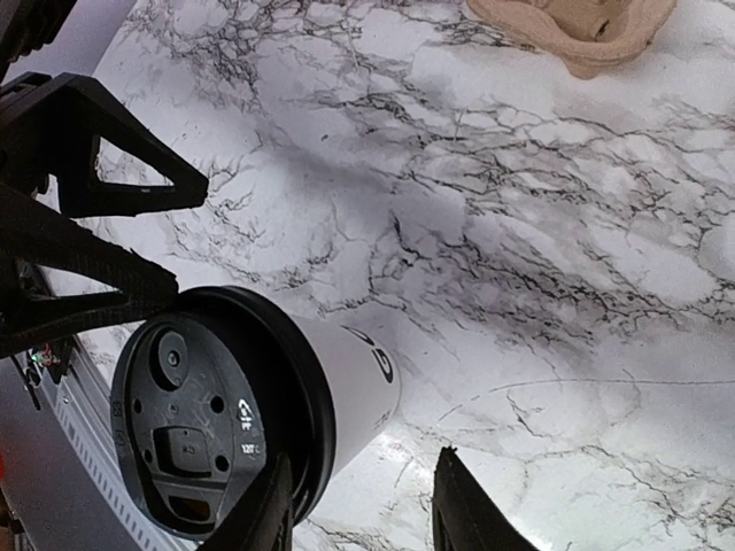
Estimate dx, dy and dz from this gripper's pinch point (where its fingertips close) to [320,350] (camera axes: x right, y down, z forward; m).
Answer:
(-0.013, -0.027, 0.028)

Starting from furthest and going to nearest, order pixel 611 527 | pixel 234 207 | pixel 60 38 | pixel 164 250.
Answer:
pixel 60 38, pixel 164 250, pixel 234 207, pixel 611 527

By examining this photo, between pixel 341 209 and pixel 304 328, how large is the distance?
120 mm

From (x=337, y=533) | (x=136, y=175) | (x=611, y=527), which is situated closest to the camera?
(x=611, y=527)

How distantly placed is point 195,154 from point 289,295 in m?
0.153

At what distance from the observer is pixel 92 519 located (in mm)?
318

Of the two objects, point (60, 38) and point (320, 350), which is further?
point (60, 38)

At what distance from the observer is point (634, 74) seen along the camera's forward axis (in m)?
0.168

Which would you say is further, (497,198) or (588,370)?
(497,198)

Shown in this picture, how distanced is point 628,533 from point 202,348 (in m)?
0.220

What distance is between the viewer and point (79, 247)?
0.091m

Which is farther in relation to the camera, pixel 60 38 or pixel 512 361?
pixel 60 38

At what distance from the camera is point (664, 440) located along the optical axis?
143 millimetres

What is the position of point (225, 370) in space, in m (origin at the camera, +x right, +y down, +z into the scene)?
(-0.035, 0.026, 0.099)

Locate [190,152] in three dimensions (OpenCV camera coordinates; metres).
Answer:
(-0.139, -0.099, 0.298)

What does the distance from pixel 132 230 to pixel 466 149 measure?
0.288 m

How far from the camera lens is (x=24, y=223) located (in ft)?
0.260

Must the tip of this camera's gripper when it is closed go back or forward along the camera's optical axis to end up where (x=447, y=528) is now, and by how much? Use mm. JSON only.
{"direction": "back", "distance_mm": 17}

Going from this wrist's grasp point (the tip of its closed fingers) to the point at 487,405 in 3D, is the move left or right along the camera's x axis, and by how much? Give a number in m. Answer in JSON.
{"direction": "right", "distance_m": 0.064}

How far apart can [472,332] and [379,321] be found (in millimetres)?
51

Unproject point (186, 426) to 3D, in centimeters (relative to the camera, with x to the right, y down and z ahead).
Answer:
(-5.1, 4.6, 10.4)

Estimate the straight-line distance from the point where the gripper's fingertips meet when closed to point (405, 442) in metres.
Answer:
0.114

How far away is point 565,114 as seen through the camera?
0.184 metres

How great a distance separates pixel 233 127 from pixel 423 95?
14.7 cm

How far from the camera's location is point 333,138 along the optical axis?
241 mm

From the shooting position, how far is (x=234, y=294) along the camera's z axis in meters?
0.115

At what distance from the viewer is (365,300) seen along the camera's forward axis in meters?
0.218
